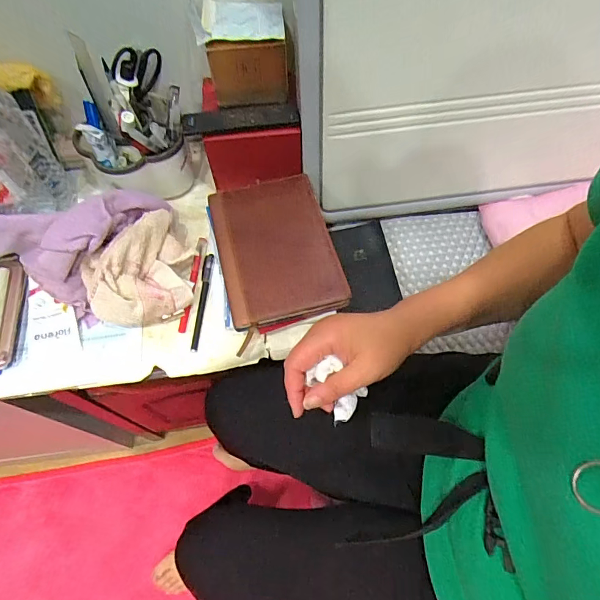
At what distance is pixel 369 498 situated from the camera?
18.68 inches

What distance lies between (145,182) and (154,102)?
12.3cm

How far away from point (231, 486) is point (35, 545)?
1.485 ft

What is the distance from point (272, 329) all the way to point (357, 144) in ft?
0.944

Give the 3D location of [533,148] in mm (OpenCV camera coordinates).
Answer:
(360, -233, 620)

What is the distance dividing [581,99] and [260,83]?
450 mm

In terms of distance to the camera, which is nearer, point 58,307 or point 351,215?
point 58,307

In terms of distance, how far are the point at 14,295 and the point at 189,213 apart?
253mm

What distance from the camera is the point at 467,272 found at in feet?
1.304

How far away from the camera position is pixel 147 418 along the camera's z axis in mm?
822

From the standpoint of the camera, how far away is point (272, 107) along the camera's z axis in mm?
544

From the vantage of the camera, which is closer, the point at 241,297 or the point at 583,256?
the point at 583,256

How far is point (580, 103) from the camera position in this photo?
22.43 inches

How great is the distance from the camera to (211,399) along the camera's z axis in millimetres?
538

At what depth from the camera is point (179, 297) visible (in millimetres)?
493

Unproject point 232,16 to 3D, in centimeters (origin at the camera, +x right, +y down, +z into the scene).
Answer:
(-8.3, -34.6, 49.2)

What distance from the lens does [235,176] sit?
58.7cm

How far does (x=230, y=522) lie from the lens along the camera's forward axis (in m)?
0.512

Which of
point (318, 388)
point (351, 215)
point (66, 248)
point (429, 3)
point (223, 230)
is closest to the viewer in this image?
point (318, 388)

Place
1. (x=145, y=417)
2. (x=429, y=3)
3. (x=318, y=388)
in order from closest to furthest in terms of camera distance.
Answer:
(x=318, y=388)
(x=429, y=3)
(x=145, y=417)

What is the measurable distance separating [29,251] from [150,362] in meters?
0.210

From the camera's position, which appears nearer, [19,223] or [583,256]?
[583,256]

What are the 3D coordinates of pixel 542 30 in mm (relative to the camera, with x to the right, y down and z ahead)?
(309, -343, 511)
